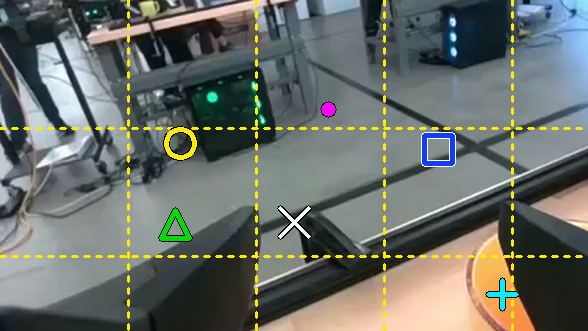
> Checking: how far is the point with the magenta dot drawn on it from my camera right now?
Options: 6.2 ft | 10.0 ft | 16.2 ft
10.0 ft
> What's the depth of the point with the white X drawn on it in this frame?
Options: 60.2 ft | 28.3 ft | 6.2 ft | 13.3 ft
6.2 ft
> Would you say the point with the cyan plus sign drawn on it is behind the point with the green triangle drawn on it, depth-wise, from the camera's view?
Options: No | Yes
No
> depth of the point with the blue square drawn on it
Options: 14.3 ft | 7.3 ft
7.3 ft
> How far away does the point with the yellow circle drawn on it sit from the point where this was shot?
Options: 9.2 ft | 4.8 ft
9.2 ft
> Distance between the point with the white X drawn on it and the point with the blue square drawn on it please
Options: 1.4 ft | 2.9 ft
2.9 ft
